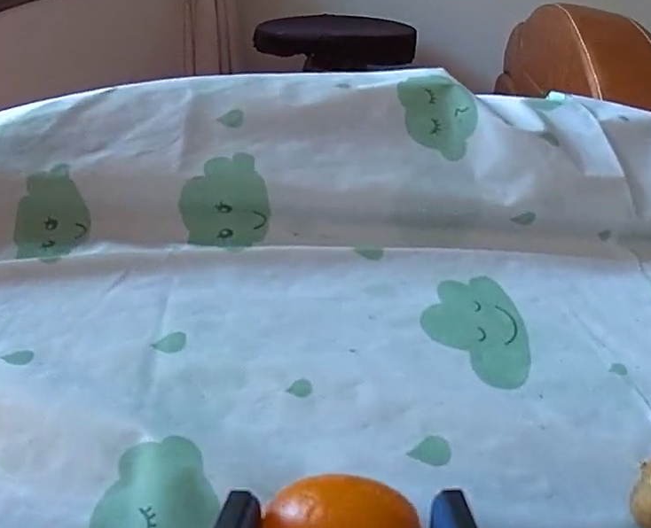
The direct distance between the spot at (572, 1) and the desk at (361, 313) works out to 232.4cm.
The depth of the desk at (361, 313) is 21.8cm.
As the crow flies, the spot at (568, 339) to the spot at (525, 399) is 4.4cm.
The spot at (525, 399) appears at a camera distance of 18.0cm.
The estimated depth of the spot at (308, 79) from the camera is 29.3cm.
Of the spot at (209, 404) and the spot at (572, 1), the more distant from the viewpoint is the spot at (572, 1).
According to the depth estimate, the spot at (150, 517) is 13.3cm from the camera.
